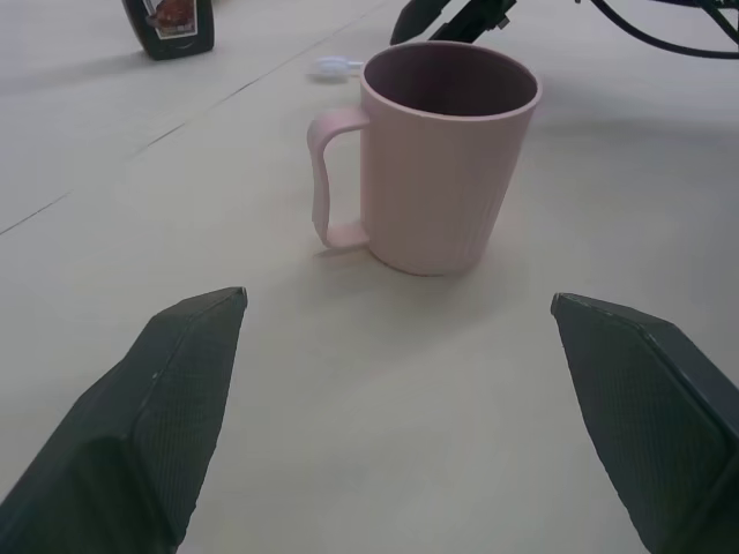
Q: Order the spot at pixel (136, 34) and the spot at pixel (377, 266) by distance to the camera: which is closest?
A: The spot at pixel (377, 266) is nearer.
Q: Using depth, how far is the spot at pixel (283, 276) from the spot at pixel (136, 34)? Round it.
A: 34 centimetres or so.
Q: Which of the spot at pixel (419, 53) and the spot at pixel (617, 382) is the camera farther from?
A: The spot at pixel (419, 53) is further.
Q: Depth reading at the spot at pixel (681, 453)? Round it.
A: I'd estimate 6 centimetres.
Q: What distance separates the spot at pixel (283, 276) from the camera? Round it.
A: Somewhere near 24 centimetres.
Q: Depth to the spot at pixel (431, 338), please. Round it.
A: The camera is 22 centimetres from the spot at pixel (431, 338).
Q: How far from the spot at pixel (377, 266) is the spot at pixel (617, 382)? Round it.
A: 18 centimetres or so.
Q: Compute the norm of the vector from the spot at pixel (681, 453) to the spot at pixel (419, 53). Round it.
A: 21 centimetres or so.
